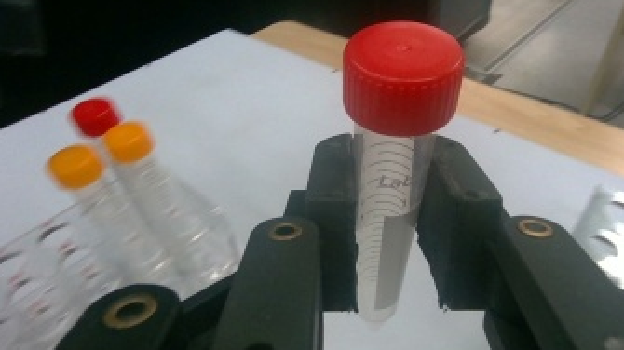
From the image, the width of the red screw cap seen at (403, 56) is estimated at 1.7 centimeters.
